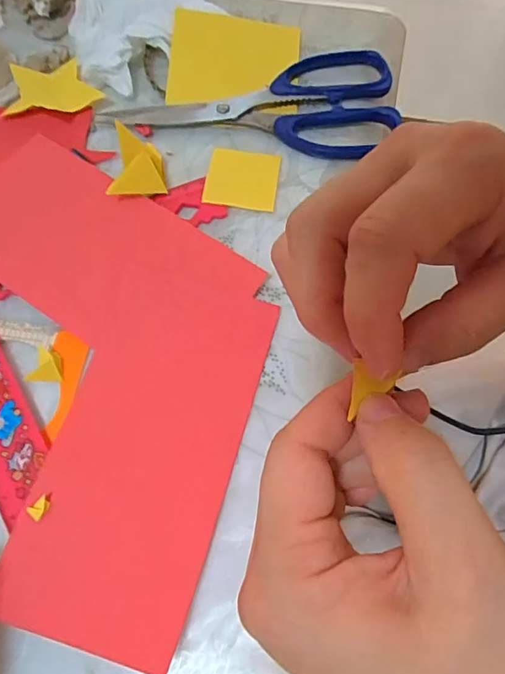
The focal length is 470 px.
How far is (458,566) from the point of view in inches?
4.28

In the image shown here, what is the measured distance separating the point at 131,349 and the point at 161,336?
0.02 m

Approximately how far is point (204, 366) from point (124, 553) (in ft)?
0.30

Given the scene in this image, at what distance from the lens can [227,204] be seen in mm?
275

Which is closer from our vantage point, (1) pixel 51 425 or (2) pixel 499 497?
(1) pixel 51 425

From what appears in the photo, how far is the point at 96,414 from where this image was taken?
9.23 inches

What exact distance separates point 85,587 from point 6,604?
0.03m

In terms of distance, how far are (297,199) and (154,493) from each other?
7.07 inches

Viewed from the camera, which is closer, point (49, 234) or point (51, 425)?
point (51, 425)

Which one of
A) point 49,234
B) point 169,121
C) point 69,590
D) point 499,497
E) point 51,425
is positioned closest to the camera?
point 69,590

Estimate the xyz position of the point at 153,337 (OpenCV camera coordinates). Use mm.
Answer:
(-51, 0, 246)

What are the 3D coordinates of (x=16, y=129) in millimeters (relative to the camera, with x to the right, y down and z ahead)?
(-145, -128, 295)

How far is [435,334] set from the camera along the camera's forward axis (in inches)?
5.57

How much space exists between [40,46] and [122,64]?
0.08 metres

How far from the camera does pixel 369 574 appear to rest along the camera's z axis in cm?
12.0

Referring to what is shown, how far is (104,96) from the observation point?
0.31 m

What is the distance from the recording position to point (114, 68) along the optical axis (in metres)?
0.30

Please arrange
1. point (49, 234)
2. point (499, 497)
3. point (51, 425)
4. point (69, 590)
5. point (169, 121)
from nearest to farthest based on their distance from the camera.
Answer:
point (69, 590) → point (51, 425) → point (49, 234) → point (169, 121) → point (499, 497)

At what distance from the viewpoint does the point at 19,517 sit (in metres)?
0.22

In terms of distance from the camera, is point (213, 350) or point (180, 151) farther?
point (180, 151)

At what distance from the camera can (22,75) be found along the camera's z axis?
31.0 cm

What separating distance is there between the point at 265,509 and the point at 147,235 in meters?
0.18

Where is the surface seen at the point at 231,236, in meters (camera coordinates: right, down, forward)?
(-0.012, -0.058, 0.271)
